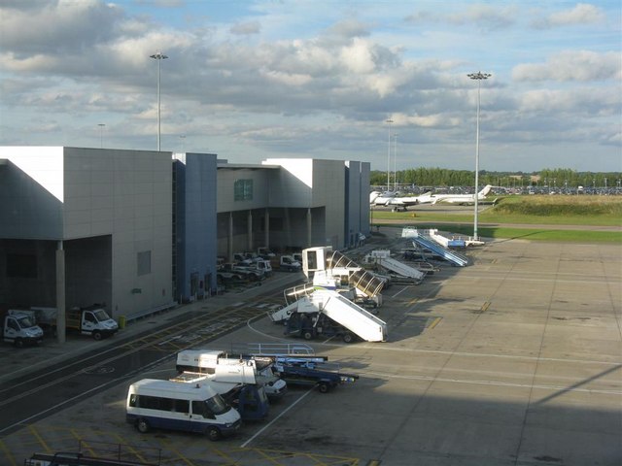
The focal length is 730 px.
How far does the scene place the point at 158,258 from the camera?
52.3 metres

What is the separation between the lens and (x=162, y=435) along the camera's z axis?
2673 cm

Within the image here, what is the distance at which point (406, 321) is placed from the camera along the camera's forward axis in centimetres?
4916

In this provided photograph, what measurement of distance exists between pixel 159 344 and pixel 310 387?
41.0ft

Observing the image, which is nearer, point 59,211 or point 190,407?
point 190,407

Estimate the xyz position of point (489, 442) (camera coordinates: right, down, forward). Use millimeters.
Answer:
(6315, 7416, 25828)

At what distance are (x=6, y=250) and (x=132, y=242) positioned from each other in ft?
28.2

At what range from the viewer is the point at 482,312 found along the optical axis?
52.8 m

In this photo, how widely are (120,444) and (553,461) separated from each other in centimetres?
1472

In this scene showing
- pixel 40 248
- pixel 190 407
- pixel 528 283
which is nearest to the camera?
pixel 190 407

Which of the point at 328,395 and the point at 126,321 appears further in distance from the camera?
the point at 126,321

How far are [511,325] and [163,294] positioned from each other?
80.3 feet

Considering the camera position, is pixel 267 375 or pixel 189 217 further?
pixel 189 217

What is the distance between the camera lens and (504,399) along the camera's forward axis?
1225 inches

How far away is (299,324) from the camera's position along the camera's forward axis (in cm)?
4397

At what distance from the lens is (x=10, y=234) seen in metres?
41.3

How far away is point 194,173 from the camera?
2238 inches

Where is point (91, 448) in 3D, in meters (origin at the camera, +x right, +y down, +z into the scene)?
(-7.53, 7.40, 25.06)

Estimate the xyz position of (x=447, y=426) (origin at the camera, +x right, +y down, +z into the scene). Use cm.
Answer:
(515, 731, 2752)

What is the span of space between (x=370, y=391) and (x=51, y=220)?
2076 cm

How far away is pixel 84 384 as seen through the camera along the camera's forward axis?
33375 millimetres

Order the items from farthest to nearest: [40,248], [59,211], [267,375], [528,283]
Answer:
1. [528,283]
2. [40,248]
3. [59,211]
4. [267,375]

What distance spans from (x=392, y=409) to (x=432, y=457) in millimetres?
5454
